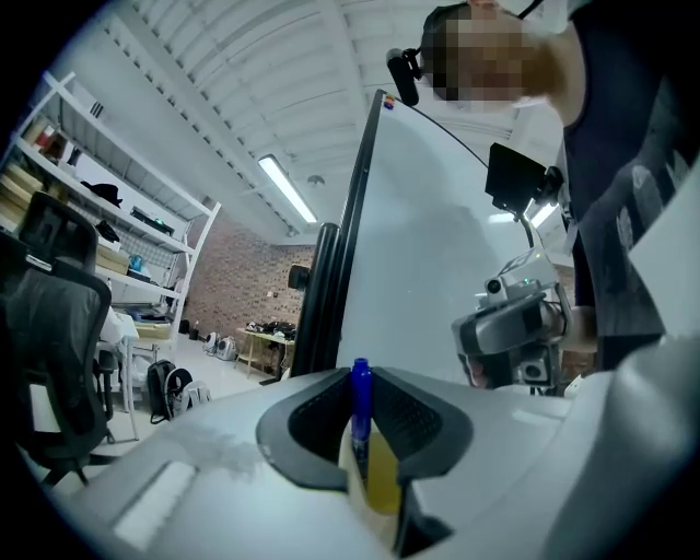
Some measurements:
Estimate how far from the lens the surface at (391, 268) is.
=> 19.6 centimeters.
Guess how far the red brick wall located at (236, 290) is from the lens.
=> 300.2 centimeters.
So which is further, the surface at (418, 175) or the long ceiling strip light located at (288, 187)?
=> The long ceiling strip light located at (288, 187).
